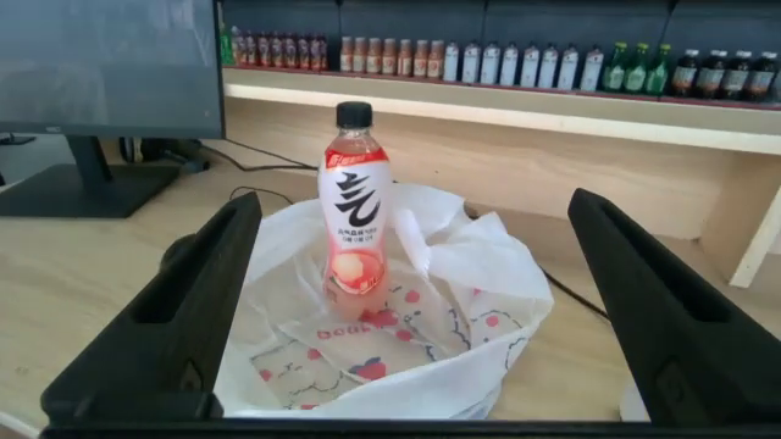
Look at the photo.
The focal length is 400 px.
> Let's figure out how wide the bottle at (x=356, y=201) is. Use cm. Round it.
6 centimetres.
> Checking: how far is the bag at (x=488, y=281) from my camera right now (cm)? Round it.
36 centimetres.
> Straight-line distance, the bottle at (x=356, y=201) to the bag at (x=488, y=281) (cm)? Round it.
14 centimetres.
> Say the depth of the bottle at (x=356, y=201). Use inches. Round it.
13 inches.
